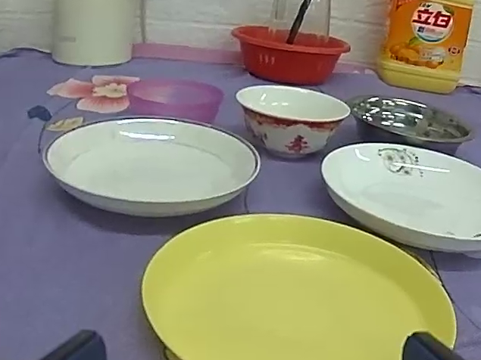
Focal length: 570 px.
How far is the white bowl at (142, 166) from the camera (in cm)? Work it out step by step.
Physical size ≈ 17.1 cm
Edge pixels: (46, 167), (258, 167)
Size in the image = 258 − 46 = 212 px
Distance = focal length × physical size / size in the image = 570 × 17.1 / 212 = 46.0 cm
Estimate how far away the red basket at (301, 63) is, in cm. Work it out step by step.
Physical size ≈ 14.4 cm
Edge pixels: (240, 49), (335, 64)
Size in the image = √((335 − 240)² + (64 − 49)²) = 96 px
Distance = focal length × physical size / size in the image = 570 × 14.4 / 96 = 85.5 cm
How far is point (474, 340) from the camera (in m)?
0.32
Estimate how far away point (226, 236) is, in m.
0.38
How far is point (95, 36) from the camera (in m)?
0.80
